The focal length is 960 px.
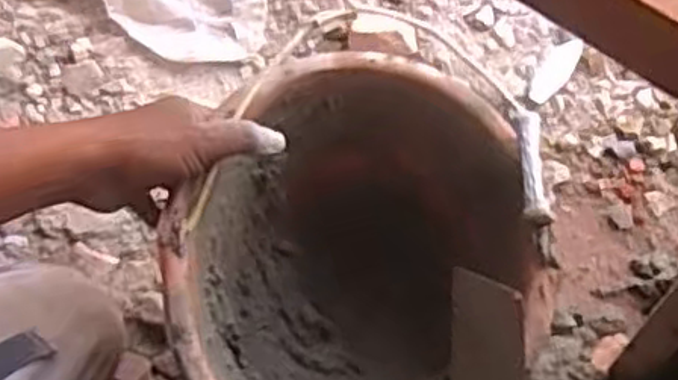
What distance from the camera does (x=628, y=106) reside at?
35.74 inches

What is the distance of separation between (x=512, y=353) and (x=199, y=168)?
0.856 feet

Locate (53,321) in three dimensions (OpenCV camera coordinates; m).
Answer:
(-0.205, 0.095, 0.700)

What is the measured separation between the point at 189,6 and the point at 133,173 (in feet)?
1.348

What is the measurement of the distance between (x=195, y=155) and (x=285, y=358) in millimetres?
236

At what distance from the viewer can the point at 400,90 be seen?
2.323ft

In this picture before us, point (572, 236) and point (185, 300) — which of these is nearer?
point (185, 300)

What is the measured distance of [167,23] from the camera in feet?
3.257

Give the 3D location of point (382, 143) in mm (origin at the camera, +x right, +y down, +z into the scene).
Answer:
(34, -37, 756)

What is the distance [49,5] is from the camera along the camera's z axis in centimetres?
102.5

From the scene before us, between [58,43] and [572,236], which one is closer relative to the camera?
[572,236]

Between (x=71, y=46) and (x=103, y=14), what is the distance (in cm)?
5.1

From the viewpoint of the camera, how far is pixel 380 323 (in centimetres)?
80.4

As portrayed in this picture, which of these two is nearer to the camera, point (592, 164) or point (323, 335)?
point (323, 335)

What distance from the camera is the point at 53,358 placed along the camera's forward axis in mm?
681

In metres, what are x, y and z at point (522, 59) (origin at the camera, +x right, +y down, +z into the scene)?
(0.178, -0.126, 0.930)

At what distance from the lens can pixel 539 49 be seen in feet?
3.057

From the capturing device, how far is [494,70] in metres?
0.930

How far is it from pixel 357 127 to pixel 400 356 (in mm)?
199

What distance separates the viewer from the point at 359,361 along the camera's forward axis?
812 mm

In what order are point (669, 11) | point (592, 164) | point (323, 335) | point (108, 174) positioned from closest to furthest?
point (669, 11)
point (108, 174)
point (323, 335)
point (592, 164)

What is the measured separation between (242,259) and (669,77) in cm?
43.0

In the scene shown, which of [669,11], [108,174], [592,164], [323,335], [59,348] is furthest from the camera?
[592,164]
